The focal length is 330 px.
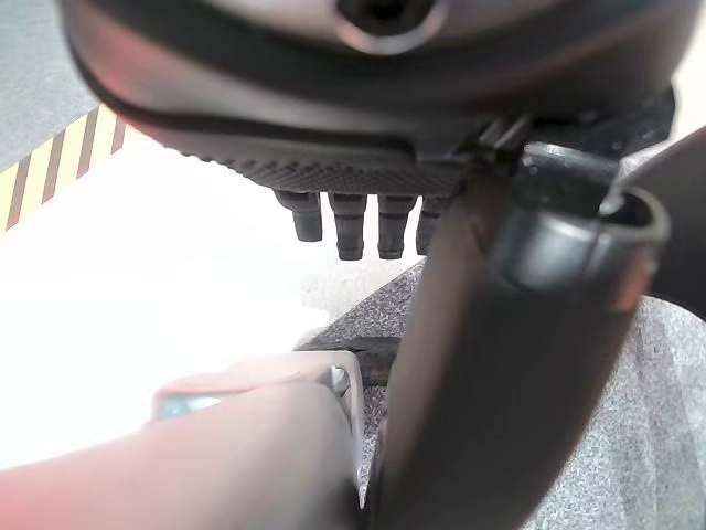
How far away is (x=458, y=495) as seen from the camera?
6.5 cm

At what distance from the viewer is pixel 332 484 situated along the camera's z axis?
0.09 m

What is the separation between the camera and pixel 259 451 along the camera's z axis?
110 mm

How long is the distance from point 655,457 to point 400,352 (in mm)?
685

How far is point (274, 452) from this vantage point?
0.11m

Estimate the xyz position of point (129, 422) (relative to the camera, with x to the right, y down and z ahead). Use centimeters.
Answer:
(-35.1, 21.0, 48.5)

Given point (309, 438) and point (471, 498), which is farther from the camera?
point (309, 438)

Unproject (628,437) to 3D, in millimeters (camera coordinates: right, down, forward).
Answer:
(409, 254, 530)

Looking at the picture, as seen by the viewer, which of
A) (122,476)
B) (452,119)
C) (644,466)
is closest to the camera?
(452,119)

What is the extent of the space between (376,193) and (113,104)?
0.158 ft

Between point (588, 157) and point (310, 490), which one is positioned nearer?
point (588, 157)

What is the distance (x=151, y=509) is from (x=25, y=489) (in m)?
0.04

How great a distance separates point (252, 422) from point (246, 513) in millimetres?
37

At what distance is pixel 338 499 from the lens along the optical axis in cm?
8.7

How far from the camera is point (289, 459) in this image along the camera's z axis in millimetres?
91

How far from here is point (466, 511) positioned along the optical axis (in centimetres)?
6.6

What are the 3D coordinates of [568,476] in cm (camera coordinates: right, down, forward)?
(30.5, 30.5, 51.4)

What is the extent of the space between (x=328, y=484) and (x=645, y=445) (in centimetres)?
66.4

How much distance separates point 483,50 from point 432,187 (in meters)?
0.03

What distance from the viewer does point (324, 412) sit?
0.402 feet

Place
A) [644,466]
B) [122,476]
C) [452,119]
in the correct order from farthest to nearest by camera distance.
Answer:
[644,466], [122,476], [452,119]

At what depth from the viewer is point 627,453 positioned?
1.721 feet

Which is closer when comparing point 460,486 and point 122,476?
point 460,486
